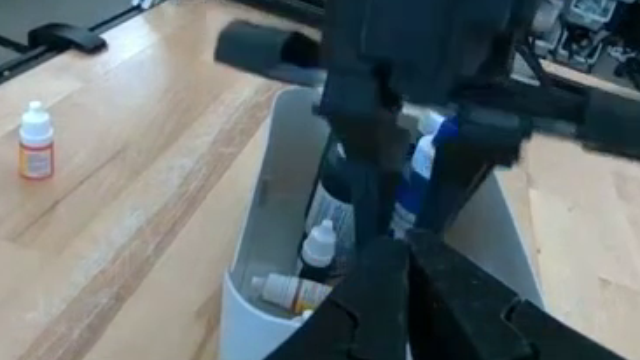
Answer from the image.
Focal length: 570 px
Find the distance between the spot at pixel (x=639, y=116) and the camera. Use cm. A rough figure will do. Close to 17 cm.
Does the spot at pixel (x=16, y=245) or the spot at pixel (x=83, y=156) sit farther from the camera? The farther one is the spot at pixel (x=83, y=156).
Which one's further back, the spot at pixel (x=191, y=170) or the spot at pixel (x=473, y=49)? I think the spot at pixel (x=191, y=170).
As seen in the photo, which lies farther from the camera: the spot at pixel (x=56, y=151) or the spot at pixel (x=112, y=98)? The farther one is the spot at pixel (x=112, y=98).
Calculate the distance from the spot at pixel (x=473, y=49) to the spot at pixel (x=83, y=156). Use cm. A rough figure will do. I get 28 cm.
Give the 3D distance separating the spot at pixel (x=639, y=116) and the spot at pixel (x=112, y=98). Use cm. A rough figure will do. roughly 38 cm
